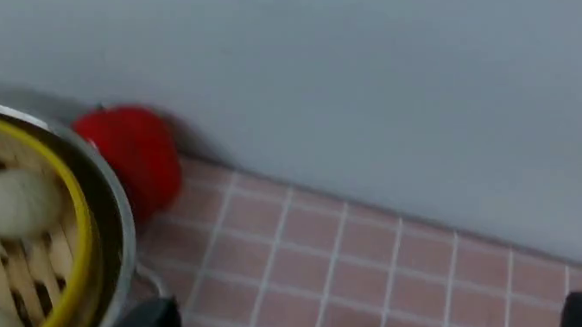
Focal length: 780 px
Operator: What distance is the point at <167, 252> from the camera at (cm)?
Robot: The point at <167, 252> sits about 60.8 cm away.
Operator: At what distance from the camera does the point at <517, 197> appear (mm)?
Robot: Depth: 590 mm.
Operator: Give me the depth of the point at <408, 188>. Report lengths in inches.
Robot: It's about 24.3 in away.
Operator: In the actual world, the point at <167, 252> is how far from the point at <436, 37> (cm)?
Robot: ~26.9 cm
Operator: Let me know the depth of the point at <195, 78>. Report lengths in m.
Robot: It's roughly 0.573 m from the lens.
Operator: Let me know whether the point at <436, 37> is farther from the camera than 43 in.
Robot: No.
